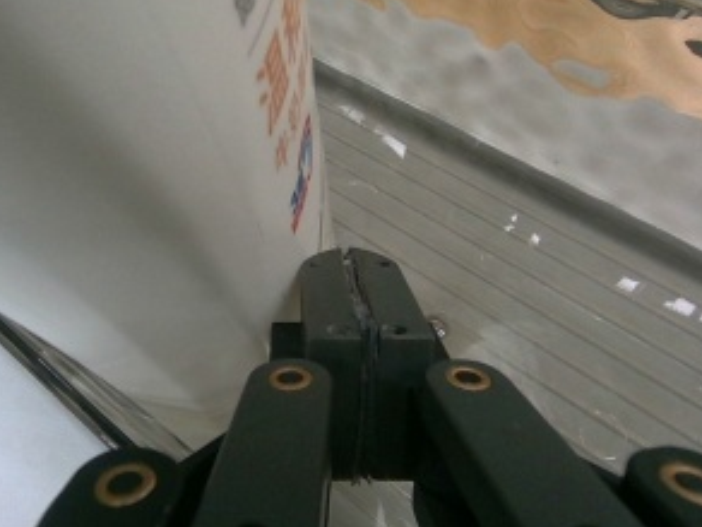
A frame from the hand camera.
**How far into the scene is the spot at pixel [527, 73], counting from the camera in centimeters?**
Close to 16.8 cm.

**How far from the camera would you say the spot at pixel [70, 379] is in centimeters?**
Approximately 16.6 cm.

**For this image, determine the depth of the spot at pixel [494, 326]. Give it in centimeters.**
It's 17.1 cm away.

**How long would a straight line from the spot at pixel [70, 379] to the spot at pixel [527, 73] be in centimeters?**
Approximately 17.8 cm.

**ok so the spot at pixel [445, 143] and the spot at pixel [621, 419], which one is further away from the camera in this shot**
The farther one is the spot at pixel [445, 143].

